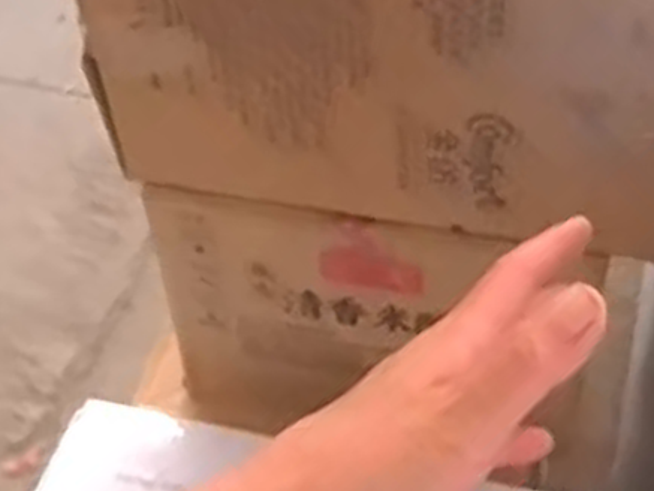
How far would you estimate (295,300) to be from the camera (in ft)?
2.528

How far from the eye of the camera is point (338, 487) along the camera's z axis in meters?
0.360

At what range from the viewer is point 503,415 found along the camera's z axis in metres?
0.353

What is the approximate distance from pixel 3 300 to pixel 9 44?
0.542 m

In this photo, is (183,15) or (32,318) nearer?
(183,15)

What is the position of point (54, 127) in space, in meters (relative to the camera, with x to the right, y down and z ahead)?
(-0.443, -0.193, 1.935)

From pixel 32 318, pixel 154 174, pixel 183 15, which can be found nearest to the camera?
pixel 183 15

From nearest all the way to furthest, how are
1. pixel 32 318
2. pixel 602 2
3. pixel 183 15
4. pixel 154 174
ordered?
pixel 602 2 → pixel 183 15 → pixel 154 174 → pixel 32 318

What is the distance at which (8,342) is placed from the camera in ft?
5.692

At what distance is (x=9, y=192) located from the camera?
6.052 feet

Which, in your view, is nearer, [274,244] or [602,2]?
[602,2]

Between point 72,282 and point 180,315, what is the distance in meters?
1.003

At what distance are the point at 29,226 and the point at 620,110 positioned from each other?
4.467ft

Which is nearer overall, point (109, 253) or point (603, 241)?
point (603, 241)

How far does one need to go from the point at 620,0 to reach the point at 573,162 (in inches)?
4.22

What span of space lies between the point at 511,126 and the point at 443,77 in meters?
0.047

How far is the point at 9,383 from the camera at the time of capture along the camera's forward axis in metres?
1.707

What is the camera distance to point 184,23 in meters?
0.623

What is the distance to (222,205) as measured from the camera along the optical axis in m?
0.724

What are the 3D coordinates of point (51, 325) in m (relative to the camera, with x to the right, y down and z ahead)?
(-0.397, 0.113, 1.747)

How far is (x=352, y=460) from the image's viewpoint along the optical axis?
1.180 ft

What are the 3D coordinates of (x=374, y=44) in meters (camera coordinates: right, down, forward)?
(0.025, -0.104, 0.603)

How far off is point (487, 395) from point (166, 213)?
0.415m
